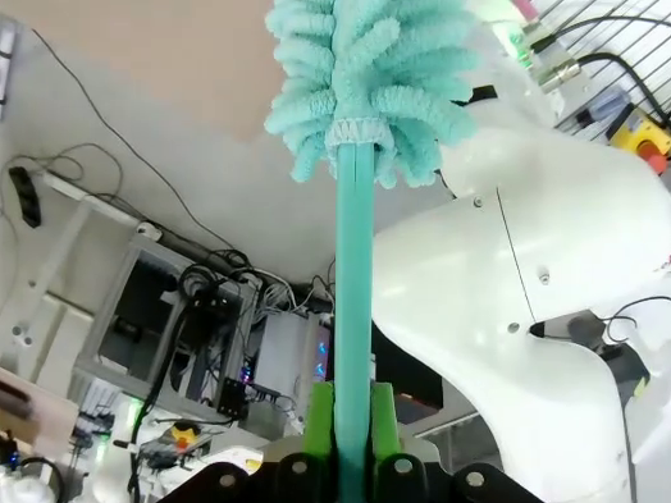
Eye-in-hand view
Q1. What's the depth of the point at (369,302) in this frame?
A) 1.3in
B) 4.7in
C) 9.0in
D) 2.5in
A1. B

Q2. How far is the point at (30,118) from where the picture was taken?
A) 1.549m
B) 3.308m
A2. A

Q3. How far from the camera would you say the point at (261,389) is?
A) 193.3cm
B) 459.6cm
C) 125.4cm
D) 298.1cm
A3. A

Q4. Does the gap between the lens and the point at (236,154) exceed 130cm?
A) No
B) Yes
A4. B

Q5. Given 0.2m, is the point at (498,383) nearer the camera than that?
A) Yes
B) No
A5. B

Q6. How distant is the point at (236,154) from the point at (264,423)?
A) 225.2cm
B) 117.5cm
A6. B

